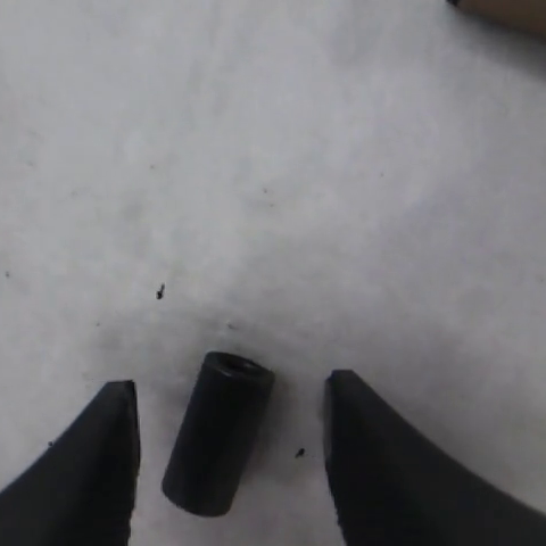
- sensor-to-sleeve distance: 13 centimetres
- width across the sleeve: 2 centimetres
- the sleeve actual length: 4 centimetres
